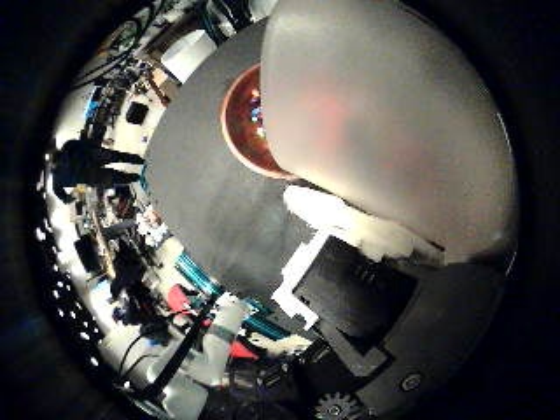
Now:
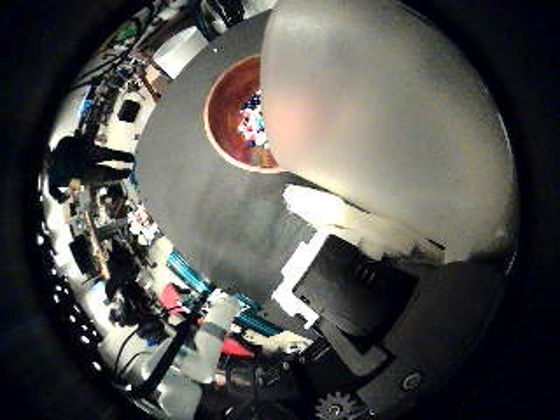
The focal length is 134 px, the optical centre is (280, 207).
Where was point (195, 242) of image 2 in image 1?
[204, 244]
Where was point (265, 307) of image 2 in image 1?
[274, 310]
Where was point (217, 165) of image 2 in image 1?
[231, 167]
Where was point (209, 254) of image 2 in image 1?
[219, 256]
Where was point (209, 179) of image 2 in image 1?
[222, 181]
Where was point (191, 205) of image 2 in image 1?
[203, 207]
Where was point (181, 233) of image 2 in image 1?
[190, 235]
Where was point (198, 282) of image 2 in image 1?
[206, 284]
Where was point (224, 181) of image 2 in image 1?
[238, 183]
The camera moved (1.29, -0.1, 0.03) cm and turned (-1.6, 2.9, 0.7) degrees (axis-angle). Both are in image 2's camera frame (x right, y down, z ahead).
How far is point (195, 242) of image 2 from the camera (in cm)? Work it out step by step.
In image 1: (204, 244)
Lens distortion: too large to triangulate
Estimated depth ≈ 30.1 cm
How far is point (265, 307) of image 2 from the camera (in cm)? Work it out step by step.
In image 1: (274, 310)
Lens distortion: too large to triangulate
Estimated depth ≈ 32.1 cm
